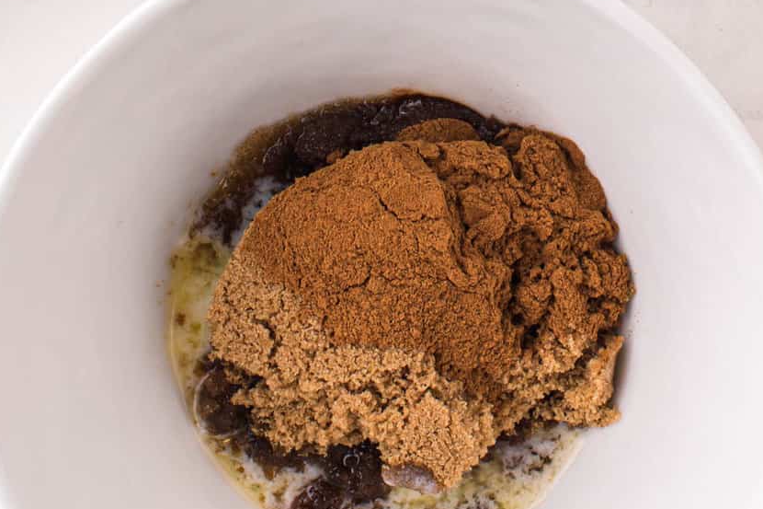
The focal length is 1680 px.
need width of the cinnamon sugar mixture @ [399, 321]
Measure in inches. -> 3.7 in.
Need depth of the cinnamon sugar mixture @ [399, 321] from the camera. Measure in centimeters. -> 33.6 cm.
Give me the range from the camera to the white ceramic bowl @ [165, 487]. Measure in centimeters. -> 36.0 cm.
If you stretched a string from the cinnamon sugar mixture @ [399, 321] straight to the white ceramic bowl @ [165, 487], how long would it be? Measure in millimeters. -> 67 mm.
